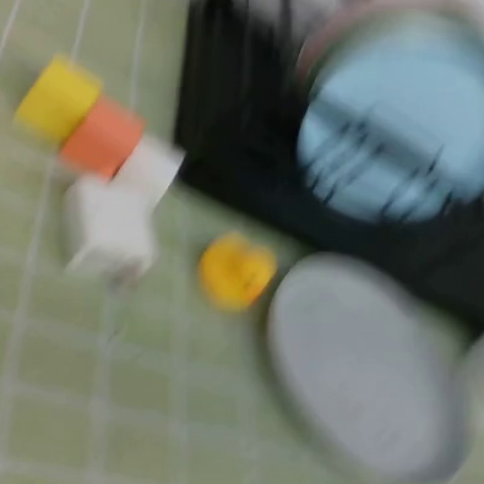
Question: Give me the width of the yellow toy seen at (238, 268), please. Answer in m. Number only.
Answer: 0.047

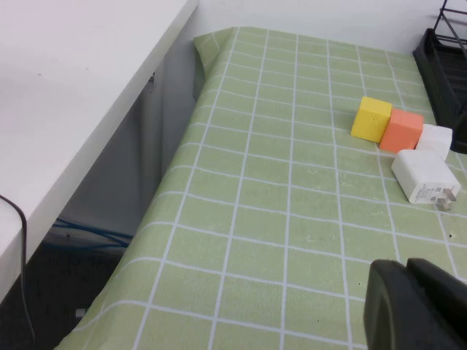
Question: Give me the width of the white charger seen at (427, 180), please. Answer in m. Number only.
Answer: 0.071

